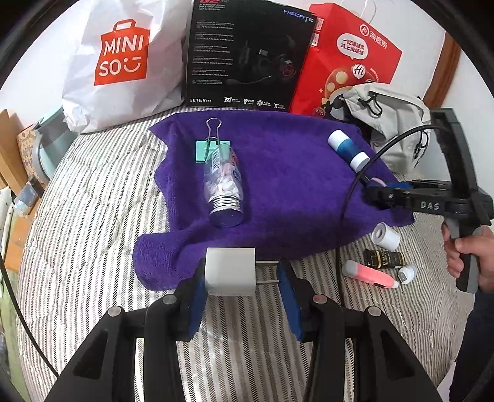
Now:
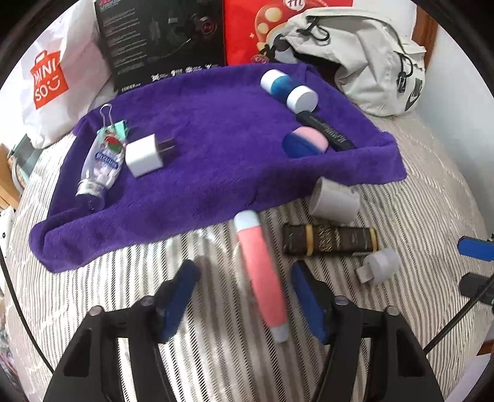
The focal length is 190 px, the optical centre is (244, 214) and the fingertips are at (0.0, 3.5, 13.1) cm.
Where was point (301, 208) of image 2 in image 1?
[368, 240]
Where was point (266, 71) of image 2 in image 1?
[334, 130]
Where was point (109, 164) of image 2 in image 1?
[239, 184]
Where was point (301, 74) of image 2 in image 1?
[356, 138]
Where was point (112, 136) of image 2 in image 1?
[234, 156]
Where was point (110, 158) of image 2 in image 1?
[238, 178]
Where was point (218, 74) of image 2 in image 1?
[295, 120]
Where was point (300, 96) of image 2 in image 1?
[362, 161]
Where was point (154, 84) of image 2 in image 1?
[243, 111]
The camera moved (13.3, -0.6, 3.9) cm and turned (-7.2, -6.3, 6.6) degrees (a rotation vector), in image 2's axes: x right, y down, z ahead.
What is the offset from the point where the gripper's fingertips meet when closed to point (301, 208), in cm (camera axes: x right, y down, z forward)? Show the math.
Same point in image 1: (368, 240)
Lens distortion: too large to triangulate
Depth by eye ≈ 14.2 cm
Right of the camera = (x - centre x) · depth / focal length = (301 - 244) · 14.2 / 190 = 4.3 cm
Down from the camera = (y - centre y) · depth / focal length = (208 - 214) · 14.2 / 190 = -0.4 cm
From the fingertips = (right, down, depth) - fingertips = (4.3, -0.4, 14.2) - (0.0, 3.5, 13.1) = (4.3, -3.9, 1.1) cm
Between the fingers? no
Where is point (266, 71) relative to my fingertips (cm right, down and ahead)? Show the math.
Same point in image 1: (334, 130)
Lens distortion: too large to triangulate
Depth by eye ≈ 21.6 cm
Right of the camera ≈ 3.3 cm
Down from the camera ≈ -20.7 cm
From the fingertips = (right, down, depth) - fingertips = (3.3, -20.7, 21.6) - (0.0, 3.5, 13.1) = (3.3, -24.2, 8.5) cm
Between the fingers? no
